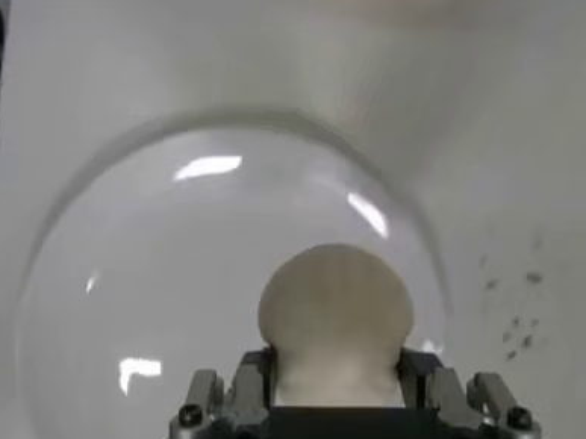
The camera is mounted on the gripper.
Tell me how far it is between the surface at [309, 398] and the surface at [308, 236]. Measure in meters. -> 0.191 m.
Let me know the depth of the surface at [570, 2]. Measure in meters. -> 0.448 m.
Any idea how far the surface at [570, 2] is from the surface at [232, 280]? Measure in meters. -> 0.387 m.
depth of the surface at [308, 236]
Measure in meters. -> 0.394 m.
Farther one, the surface at [529, 297] or the surface at [309, 398]? -> The surface at [529, 297].
From this vantage point, how far off is the surface at [232, 280]? Measure in meters. -> 0.386 m.
Where along the depth axis is the surface at [147, 288], counting from the camera? Measure in meters. -> 0.376 m.
